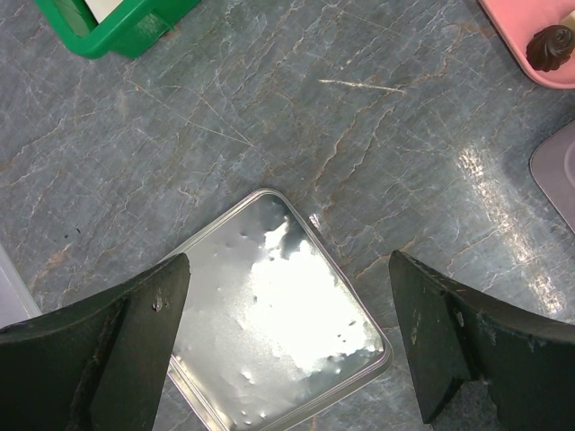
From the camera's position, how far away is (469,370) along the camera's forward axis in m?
0.083

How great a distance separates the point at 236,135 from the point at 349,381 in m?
0.233

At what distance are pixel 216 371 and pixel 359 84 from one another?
0.280 metres

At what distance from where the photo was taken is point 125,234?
1.068 feet

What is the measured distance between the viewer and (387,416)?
304 millimetres

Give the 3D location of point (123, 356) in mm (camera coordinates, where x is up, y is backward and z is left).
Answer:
(-37, -91, 44)

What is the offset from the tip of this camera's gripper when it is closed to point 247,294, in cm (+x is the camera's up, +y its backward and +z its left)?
(-5.0, -16.1, 3.8)

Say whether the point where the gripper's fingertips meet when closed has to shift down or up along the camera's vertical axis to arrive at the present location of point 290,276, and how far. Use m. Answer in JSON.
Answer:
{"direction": "down", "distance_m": 0.032}

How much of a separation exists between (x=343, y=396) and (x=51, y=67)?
39.7 cm

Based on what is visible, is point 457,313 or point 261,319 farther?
point 261,319

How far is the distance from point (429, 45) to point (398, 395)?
0.940 ft

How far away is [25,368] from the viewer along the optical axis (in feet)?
0.192

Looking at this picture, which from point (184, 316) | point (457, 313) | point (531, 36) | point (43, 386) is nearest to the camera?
point (43, 386)

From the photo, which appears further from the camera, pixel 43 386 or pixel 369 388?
pixel 369 388

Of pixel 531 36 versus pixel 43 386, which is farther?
pixel 531 36

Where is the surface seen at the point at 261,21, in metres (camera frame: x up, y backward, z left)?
(0.159, -0.284, 0.025)

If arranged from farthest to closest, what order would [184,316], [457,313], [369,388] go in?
1. [184,316]
2. [369,388]
3. [457,313]

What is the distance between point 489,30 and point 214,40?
0.702 ft

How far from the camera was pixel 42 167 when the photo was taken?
0.332 m

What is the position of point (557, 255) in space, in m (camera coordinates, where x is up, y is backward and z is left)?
(-0.030, -0.267, -0.203)

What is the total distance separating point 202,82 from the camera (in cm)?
29.7

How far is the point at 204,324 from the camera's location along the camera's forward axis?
321mm

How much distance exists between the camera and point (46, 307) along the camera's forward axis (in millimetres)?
350

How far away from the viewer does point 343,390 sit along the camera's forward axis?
307 mm

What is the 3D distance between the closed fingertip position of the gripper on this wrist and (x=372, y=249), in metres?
0.156

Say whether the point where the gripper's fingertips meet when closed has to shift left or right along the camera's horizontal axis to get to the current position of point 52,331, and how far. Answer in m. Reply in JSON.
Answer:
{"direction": "left", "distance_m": 0.046}

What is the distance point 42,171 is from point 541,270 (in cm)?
44.4
